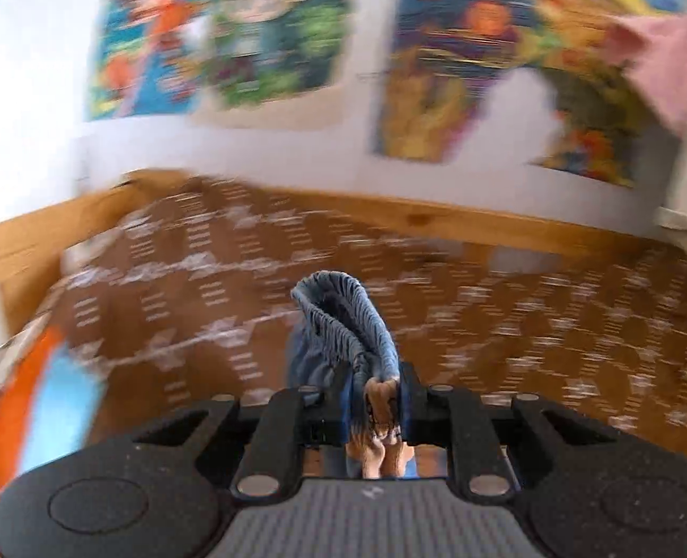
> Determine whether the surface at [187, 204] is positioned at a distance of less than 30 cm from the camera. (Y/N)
N
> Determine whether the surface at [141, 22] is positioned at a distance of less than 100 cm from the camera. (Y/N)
Y
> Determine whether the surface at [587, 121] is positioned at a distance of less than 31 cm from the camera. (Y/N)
N
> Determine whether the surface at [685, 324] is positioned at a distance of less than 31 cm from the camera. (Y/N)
N
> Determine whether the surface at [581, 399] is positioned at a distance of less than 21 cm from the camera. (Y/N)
N
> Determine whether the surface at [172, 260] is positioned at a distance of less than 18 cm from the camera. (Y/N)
N
